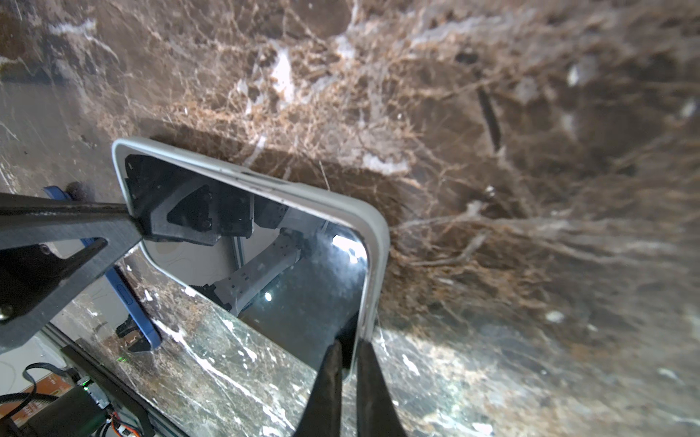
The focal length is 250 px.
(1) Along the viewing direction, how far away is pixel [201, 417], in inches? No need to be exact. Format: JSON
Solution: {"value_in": 9}
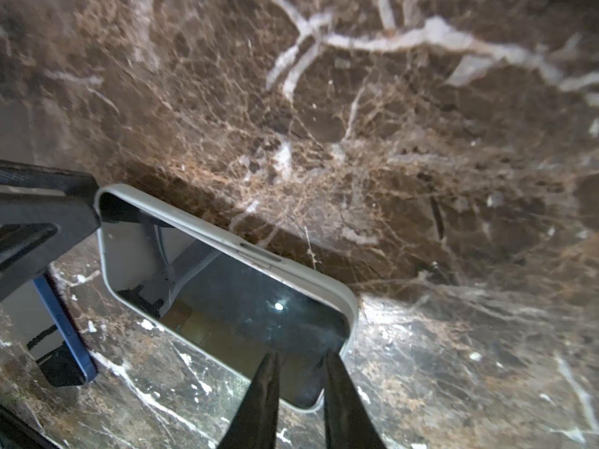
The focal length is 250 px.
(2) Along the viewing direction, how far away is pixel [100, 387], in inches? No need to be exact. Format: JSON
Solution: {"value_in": 9}
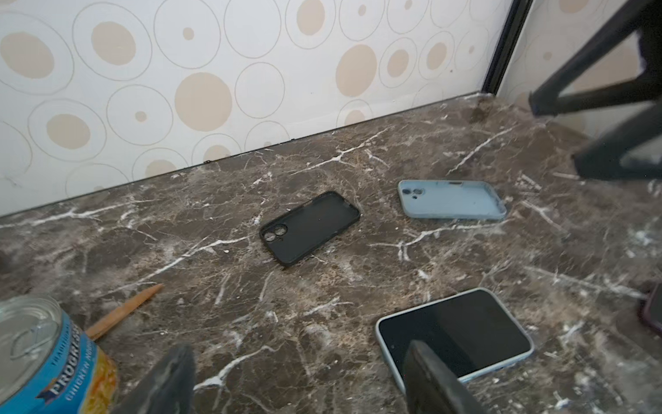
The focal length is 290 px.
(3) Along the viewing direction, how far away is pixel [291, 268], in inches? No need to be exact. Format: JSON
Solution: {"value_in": 15}
